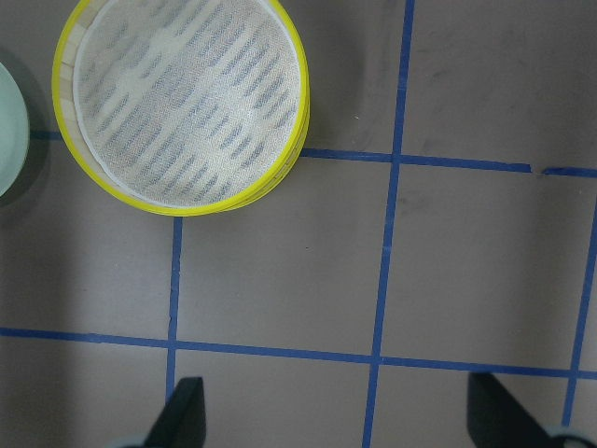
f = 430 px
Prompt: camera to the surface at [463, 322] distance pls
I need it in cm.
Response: The estimated depth of the surface at [463, 322] from the camera is 50.9 cm.

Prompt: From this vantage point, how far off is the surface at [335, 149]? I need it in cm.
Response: The camera sees the surface at [335, 149] at a depth of 48.9 cm.

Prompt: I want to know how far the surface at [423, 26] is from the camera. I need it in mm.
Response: The depth of the surface at [423, 26] is 472 mm.

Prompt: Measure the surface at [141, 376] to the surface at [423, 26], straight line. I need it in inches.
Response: Straight-line distance, the surface at [141, 376] to the surface at [423, 26]: 20.6 in.

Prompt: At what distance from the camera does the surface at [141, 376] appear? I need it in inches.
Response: Relative to the camera, the surface at [141, 376] sits at a depth of 20.6 in.

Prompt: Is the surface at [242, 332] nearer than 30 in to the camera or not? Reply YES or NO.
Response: YES

